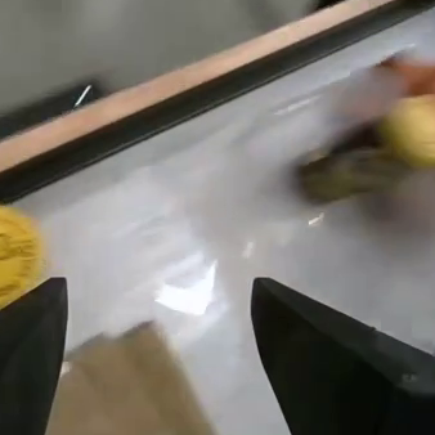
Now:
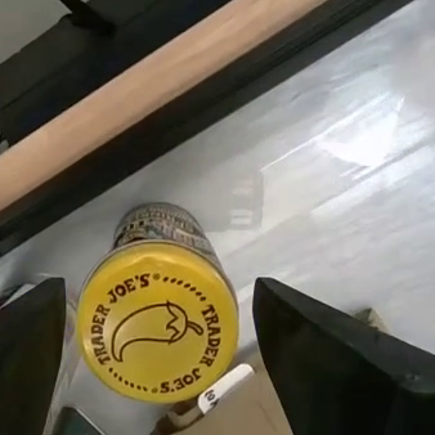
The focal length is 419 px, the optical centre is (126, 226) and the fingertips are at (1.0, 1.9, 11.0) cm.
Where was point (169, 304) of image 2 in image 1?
[2, 234]
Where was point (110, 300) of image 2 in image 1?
out of view
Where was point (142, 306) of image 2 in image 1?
out of view
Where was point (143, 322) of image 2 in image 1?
out of view
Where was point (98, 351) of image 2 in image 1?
out of view
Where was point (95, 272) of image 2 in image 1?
out of view
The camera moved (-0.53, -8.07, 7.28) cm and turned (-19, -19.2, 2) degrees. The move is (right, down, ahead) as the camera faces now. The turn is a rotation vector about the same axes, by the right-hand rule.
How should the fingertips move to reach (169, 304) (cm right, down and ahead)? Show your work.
In image 1: (2, 234)
Lens distortion: small
Without the rotation = (2, 234) rotated by (19, 19.2, -2) degrees = (143, 94)
Parallax in y = 94 − 304 = -210 px
Pixels from centre = 94 − 226 = -132 px
Depth = (focal length × move down − pixels from centre × move ahead) ÷ parallax = (419 × (-8.07) − (-132) × 7.28) ÷ (-210) = (-3381.33 − (-960.96)) ÷ (-210) = -2420.37 ÷ (-210) = 11.5 cm
Right of the camera = (x − centre x) × depth ÷ focal length = (169 − 126) × 11.5 ÷ 419 = 1.2 cm
Down from the camera = (y − centre y) × depth ÷ focal length = (304 − 226) × 11.5 ÷ 419 = 2.1 cm
Offset = (right, down, depth) − fingertips = (1.2, 2.1, 11.5) − (1.0, 1.9, 11.0) = (0.2, 0.2, 0.5) cm
Between the fingers? yes
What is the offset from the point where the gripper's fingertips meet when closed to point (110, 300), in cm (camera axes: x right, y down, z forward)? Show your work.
In image 1: out of view, so can't triangulate
Depth ≈ 11.9 cm
Right of the camera = (x − centre x) × depth ÷ focal length = (110 − 126) × 11.9 ÷ 419 = -0.5 cm
Down from the camera = (y − centre y) × depth ÷ focal length = (300 − 226) × 11.9 ÷ 419 = 2.1 cm
Offset = (right, down, depth) − fingertips = (-0.5, 2.1, 11.9) − (1.0, 1.9, 11.0) = (-1.5, 0.2, 0.9) cm
Between the fingers? maybe
